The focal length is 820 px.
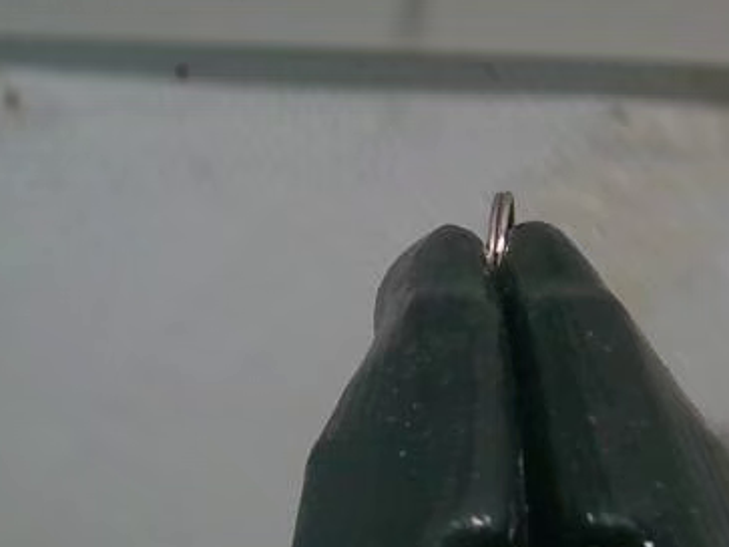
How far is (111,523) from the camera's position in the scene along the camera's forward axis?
38.0 cm

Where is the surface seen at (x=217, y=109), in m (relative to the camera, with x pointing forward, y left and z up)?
(0.269, 0.048, 0.054)

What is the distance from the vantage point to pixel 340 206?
0.28 m

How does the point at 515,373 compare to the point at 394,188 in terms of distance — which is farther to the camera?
the point at 394,188

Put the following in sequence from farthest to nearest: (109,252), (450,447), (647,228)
(109,252), (647,228), (450,447)

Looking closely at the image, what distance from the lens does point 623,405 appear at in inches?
2.53

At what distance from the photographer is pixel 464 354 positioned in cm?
6.9

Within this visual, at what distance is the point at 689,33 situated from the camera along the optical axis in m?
0.22

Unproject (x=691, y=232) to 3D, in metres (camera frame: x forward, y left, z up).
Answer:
(0.253, -0.105, 0.013)

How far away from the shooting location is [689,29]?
0.22 m

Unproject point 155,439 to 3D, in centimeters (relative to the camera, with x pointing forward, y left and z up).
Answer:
(34.9, 8.6, -6.8)

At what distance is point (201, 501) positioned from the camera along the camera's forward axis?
0.36 m

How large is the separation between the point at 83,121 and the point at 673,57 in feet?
0.64

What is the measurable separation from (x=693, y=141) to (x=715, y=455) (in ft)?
0.64

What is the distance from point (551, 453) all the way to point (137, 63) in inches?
9.33

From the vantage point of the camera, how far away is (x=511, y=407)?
0.07m

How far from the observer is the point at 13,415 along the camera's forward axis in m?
0.36

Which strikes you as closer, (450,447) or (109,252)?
(450,447)

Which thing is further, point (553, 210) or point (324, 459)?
point (553, 210)

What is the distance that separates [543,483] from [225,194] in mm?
234

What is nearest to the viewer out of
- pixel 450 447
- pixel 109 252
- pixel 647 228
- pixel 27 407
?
pixel 450 447

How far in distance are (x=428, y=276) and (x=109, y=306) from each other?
261 millimetres

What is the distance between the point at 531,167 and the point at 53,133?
16.6 centimetres
